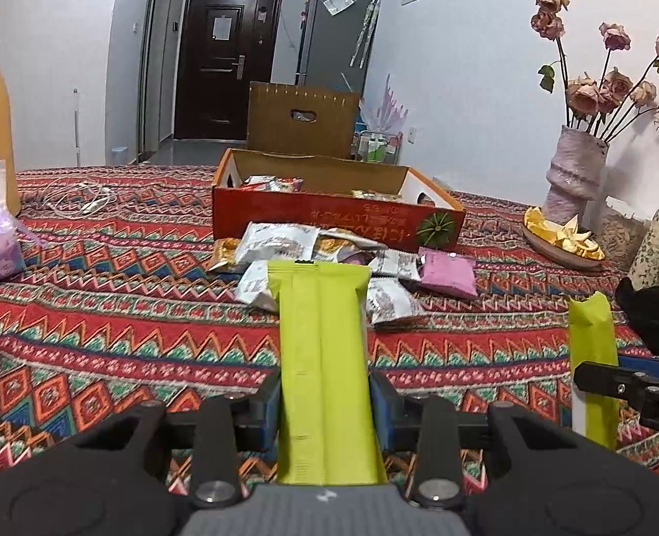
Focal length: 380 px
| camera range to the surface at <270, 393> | 0.117 m. |
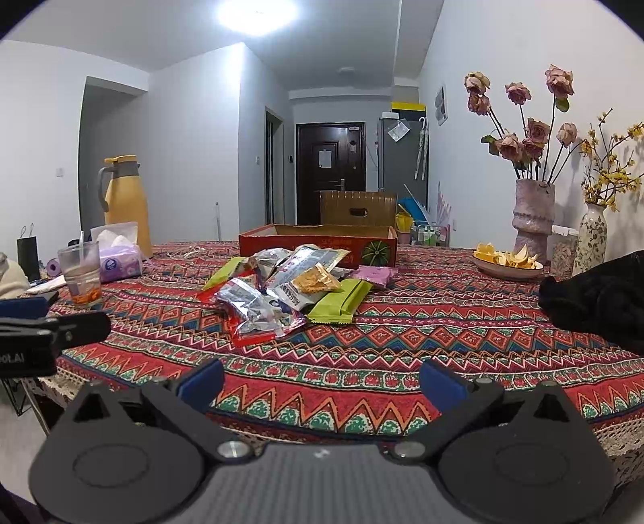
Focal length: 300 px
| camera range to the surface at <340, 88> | 4.049 m. |
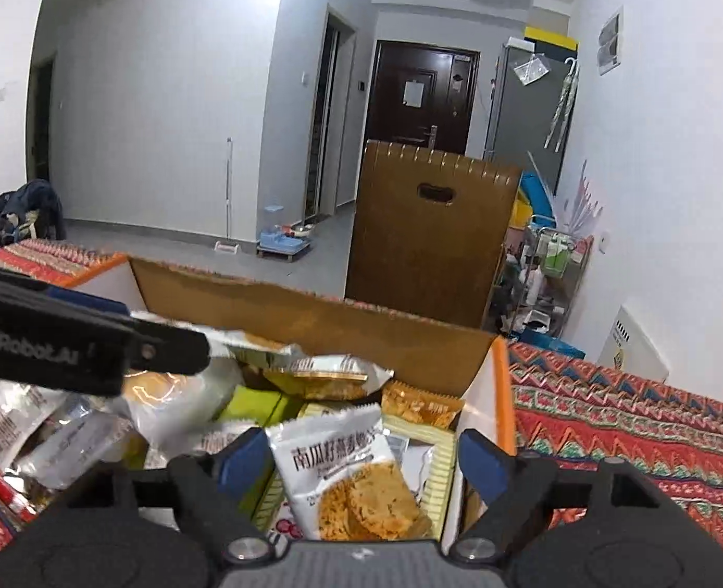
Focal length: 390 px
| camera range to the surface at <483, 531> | 0.057 m. |
